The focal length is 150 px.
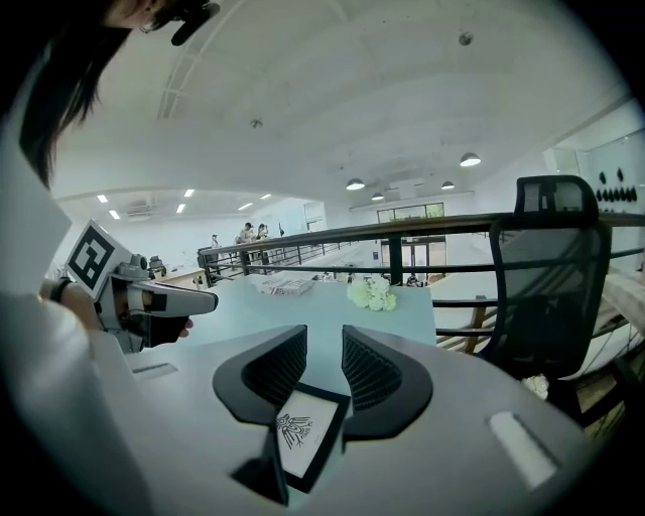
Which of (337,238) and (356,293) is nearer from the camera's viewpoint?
(356,293)

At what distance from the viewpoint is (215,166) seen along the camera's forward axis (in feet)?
7.315

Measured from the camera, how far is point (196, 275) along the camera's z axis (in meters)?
1.783

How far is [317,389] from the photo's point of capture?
8.04 inches

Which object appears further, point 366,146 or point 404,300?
point 366,146

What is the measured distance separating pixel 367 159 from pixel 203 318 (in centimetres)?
519.0

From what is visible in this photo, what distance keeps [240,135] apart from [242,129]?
12.1 cm

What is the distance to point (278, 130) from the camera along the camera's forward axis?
2441 millimetres

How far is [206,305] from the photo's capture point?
0.157 m

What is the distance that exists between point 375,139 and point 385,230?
4.043m

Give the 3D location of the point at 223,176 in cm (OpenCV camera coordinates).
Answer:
(-193.9, -143.6, 247.5)

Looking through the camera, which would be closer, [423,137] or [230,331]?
[230,331]

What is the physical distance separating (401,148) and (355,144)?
142.7cm

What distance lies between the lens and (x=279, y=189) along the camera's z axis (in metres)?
3.741

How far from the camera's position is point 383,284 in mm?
432

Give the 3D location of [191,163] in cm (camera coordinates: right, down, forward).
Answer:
(-220.8, -146.7, 187.4)

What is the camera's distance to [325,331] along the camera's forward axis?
0.378 m

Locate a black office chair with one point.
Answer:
[559,271]
